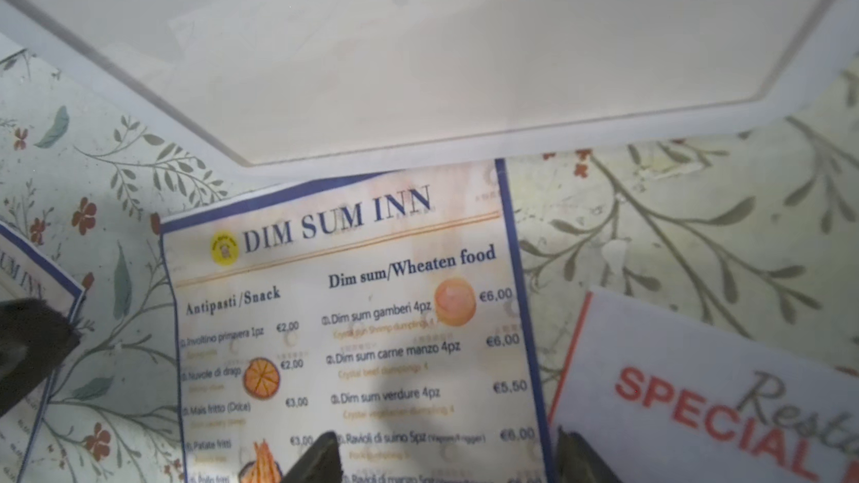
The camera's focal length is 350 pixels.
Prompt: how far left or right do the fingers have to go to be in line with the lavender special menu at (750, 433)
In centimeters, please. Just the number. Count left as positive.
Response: -7.2

